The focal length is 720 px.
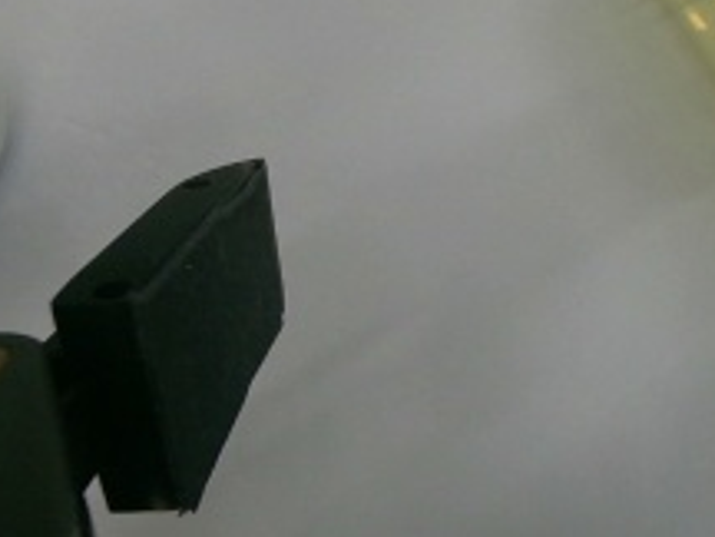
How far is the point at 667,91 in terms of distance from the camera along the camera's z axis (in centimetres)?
17.7

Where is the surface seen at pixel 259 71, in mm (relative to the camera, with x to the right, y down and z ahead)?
(-23, -47, 175)

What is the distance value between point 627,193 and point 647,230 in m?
0.010

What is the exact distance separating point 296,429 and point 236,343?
0.062 m

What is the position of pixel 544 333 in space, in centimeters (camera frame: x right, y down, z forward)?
(4.3, 1.5, 16.0)

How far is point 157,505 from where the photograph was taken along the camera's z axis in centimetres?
8.3

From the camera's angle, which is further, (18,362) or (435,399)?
(435,399)

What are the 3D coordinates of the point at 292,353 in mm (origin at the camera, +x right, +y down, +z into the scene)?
(-13, 18, 158)

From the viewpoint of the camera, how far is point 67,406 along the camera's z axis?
0.258 feet

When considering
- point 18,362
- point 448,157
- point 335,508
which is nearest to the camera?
point 18,362

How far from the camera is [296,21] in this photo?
17.8 cm

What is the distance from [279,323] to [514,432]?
0.067 m

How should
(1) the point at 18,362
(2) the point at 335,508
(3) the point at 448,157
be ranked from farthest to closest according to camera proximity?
(3) the point at 448,157
(2) the point at 335,508
(1) the point at 18,362

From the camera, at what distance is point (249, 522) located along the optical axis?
0.489 ft

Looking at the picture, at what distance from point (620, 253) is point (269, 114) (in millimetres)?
89

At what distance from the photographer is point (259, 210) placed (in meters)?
0.102

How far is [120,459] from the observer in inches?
3.19

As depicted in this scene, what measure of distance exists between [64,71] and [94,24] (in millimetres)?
13

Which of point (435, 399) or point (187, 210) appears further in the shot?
point (435, 399)

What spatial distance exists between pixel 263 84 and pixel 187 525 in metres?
0.097

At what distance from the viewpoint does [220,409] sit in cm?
9.2

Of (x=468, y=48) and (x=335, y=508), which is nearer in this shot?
(x=335, y=508)

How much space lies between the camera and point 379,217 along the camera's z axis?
0.166m
